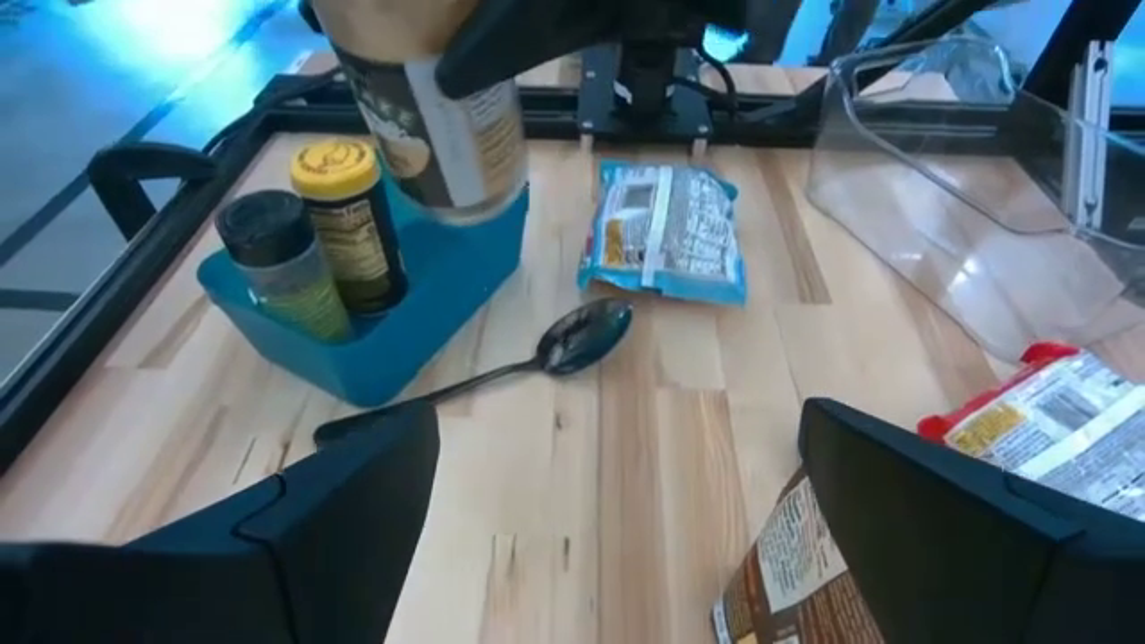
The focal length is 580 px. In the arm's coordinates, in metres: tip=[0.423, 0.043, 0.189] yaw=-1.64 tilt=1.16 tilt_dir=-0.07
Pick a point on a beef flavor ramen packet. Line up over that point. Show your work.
Beef flavor ramen packet: pixel (662, 249)
Spot straight below the gripper: below the image
Error right in the image ≈ 0.047 m
Error up in the image ≈ 0.261 m
Image right, in the arm's axes = (cos(yaw), sin(yaw)) = (cos(-1.64), sin(-1.64)) = (-0.069, -0.998)
Image up, in the arm's axes = (-sin(yaw), cos(yaw)) = (0.998, -0.069)
Move = error right · image right + error up · image up = 0.047 · (-0.069, -0.998) + 0.261 · (0.998, -0.069) = (0.257, -0.065) m
Target = tip + move = (0.423, 0.043) + (0.257, -0.065) = (0.680, -0.022) m
Distance to move = √(0.257² + (-0.065)²) = 0.265 m
Lined up before the move (within 0.02 m)? 0.265 ≥ 0.02, so no
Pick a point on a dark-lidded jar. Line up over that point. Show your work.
Dark-lidded jar: pixel (263, 229)
Spot straight below the gripper: below the image
Error right in the image ≈ -0.173 m
Error up in the image ≈ 0.185 m
Image right, in the arm's axes = (cos(yaw), sin(yaw)) = (cos(-1.64), sin(-1.64)) = (-0.069, -0.998)
Image up, in the arm's axes = (-sin(yaw), cos(yaw)) = (0.998, -0.069)
Move = error right · image right + error up · image up = -0.173 · (-0.069, -0.998) + 0.185 · (0.998, -0.069) = (0.197, 0.160) m
Target = tip + move = (0.423, 0.043) + (0.197, 0.160) = (0.620, 0.203) m
Distance to move = √(0.197² + 0.160²) = 0.254 m
Lined up before the move (within 0.02 m)? 0.254 ≥ 0.02, so no
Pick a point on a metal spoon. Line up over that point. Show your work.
Metal spoon: pixel (582, 337)
Spot straight below the gripper: below the image
Error right in the image ≈ -0.009 m
Error up in the image ≈ 0.193 m
Image right, in the arm's axes = (cos(yaw), sin(yaw)) = (cos(-1.64), sin(-1.64)) = (-0.069, -0.998)
Image up, in the arm's axes = (-sin(yaw), cos(yaw)) = (0.998, -0.069)
Move = error right · image right + error up · image up = -0.009 · (-0.069, -0.998) + 0.193 · (0.998, -0.069) = (0.193, -0.004) m
Target = tip + move = (0.423, 0.043) + (0.193, -0.004) = (0.616, 0.039) m
Distance to move = √(0.193² + (-0.004)²) = 0.193 m
Lined up before the move (within 0.02 m)? 0.193 ≥ 0.02, so no
